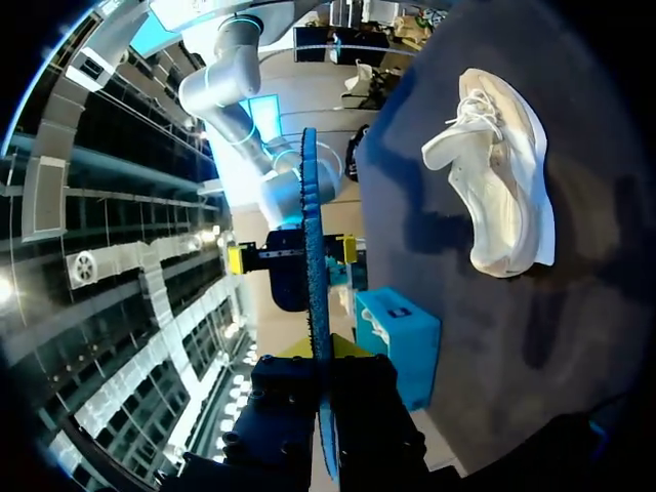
How far does the camera sit from the point at (178, 147) (meters)? Digits only.
4.48
How far does the camera sit from the point at (309, 173) (meters)? Digits only.
0.09
How far does the camera sit from the point at (161, 133) (meters)? Digits only.
3.72
How far does the camera sit from the point at (451, 130) (meters)? Digits only.
0.14
How far does the camera sit from the point at (216, 404) (meters)? Digits only.
4.31
How far does the camera sit from the point at (360, 73) (meters)? Digits only.
1.50
How far does the point at (187, 363) lie from the point of view of this shot (meters)? Digits only.
3.81
distance the point at (216, 404) and the point at (178, 147)
(Unit: meters) Digits only.
7.19
